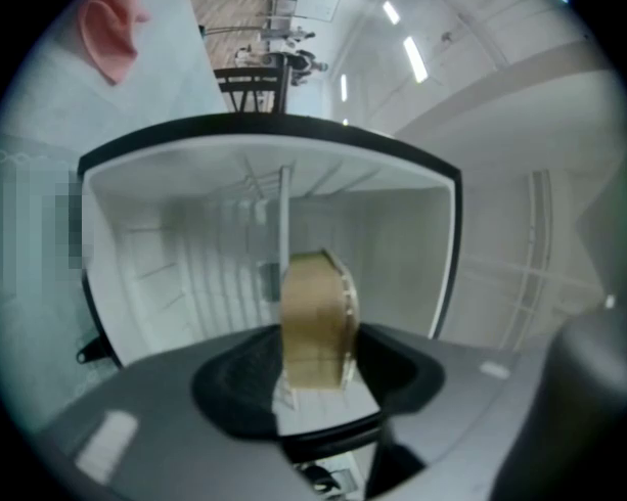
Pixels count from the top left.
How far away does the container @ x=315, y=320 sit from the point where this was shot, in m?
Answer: 0.091 m
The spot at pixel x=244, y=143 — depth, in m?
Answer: 0.092 m
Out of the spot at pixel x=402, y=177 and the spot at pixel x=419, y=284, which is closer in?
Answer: the spot at pixel x=402, y=177
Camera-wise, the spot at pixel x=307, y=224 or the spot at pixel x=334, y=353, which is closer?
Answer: the spot at pixel x=334, y=353
